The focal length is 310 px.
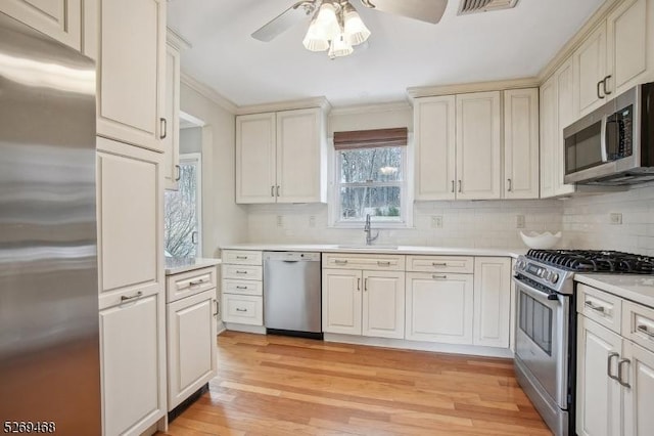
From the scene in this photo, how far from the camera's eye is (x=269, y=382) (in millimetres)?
2336

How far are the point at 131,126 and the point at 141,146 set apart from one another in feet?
0.35

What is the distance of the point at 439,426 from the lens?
183 centimetres

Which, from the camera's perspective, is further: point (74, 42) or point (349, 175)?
point (349, 175)

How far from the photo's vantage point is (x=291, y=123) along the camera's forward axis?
353 cm

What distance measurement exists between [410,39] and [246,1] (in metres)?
1.15

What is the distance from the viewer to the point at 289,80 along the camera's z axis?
116 inches

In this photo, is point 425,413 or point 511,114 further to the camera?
point 511,114

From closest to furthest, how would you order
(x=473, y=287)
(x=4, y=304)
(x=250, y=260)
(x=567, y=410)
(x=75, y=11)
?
1. (x=4, y=304)
2. (x=75, y=11)
3. (x=567, y=410)
4. (x=473, y=287)
5. (x=250, y=260)

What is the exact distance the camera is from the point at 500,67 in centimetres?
268

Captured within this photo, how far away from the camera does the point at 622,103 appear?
5.10ft

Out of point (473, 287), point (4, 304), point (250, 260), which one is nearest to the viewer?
point (4, 304)

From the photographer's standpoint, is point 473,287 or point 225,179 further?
point 225,179

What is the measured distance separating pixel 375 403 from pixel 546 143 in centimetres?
258

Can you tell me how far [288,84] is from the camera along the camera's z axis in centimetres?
305

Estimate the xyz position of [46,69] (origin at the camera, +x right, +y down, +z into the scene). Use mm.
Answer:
(-921, -488, 1028)

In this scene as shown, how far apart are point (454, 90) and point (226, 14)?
2158 mm

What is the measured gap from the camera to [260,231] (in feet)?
13.0

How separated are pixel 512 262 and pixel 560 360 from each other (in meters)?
1.07

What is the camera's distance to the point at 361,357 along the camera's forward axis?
2777 millimetres

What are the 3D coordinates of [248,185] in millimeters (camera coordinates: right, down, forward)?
(-917, -378, 3674)

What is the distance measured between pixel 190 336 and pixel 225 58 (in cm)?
213

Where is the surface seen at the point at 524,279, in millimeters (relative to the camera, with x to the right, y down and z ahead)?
(1382, 432, 2188)
